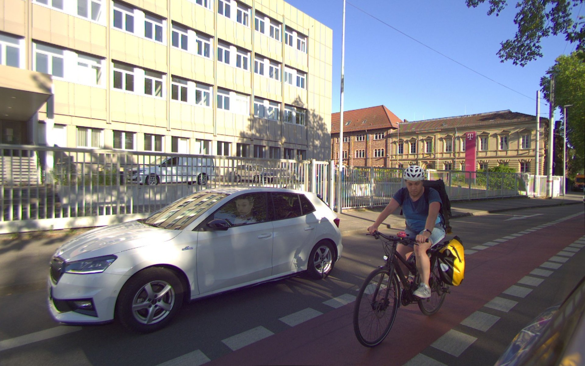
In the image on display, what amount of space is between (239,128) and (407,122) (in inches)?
1727

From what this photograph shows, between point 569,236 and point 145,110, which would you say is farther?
point 145,110

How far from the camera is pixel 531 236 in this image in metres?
8.06

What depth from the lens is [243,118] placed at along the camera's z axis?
107ft

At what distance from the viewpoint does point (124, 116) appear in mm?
24117

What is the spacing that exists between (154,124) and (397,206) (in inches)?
1034

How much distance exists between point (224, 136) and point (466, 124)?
42603mm

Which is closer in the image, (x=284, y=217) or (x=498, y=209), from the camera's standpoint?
(x=284, y=217)

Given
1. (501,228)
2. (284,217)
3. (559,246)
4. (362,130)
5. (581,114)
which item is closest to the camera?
(284,217)

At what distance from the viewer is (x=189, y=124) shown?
2805 cm

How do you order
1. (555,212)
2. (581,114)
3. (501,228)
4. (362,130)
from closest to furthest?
(501,228), (555,212), (581,114), (362,130)

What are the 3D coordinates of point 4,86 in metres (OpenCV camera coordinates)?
(-11.32, -3.54, 12.03)

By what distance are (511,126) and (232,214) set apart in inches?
2219

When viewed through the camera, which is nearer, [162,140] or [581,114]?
[162,140]

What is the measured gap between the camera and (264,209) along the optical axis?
14.2 ft

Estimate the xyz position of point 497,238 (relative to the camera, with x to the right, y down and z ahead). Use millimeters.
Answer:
(5357, 1459, 7762)

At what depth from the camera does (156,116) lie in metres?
26.0

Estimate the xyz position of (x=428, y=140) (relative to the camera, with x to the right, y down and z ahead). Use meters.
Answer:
(26.25, -6.97, 56.73)

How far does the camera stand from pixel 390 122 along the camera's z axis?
203 feet

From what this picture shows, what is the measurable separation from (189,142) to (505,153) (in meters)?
47.9

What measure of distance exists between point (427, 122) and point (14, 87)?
201 ft

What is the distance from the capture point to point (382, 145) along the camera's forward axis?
63.2 m

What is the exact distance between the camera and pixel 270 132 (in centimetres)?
3538
